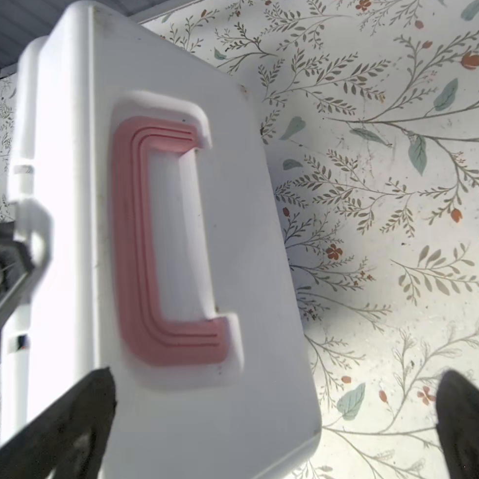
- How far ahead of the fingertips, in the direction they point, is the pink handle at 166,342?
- About 3.7 cm.
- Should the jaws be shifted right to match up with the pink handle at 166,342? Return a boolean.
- False
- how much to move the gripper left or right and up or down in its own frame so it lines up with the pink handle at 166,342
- 4.4 cm to the left, 2.3 cm down.
